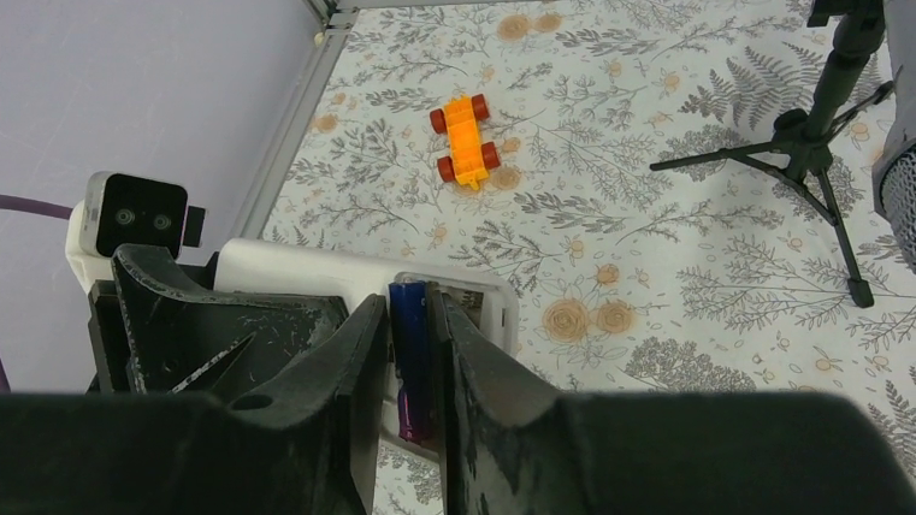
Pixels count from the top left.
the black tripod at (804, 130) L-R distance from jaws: Right by 28 centimeters.
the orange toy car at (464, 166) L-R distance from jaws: Right by 6 centimeters.
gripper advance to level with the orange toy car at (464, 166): 32 centimeters.
